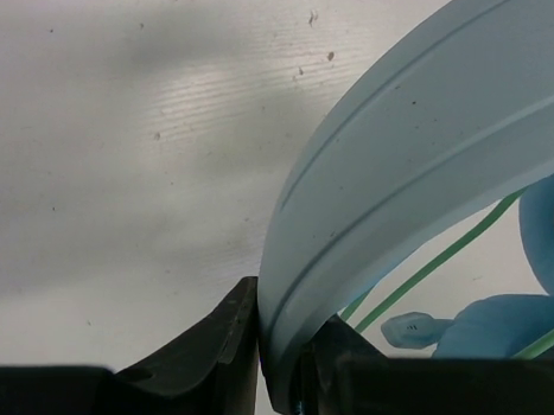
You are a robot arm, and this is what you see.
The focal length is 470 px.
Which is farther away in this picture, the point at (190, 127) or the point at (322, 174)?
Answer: point at (190, 127)
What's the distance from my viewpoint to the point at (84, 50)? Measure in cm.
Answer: 26
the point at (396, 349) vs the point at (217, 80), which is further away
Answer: point at (396, 349)
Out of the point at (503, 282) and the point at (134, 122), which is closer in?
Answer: point at (134, 122)
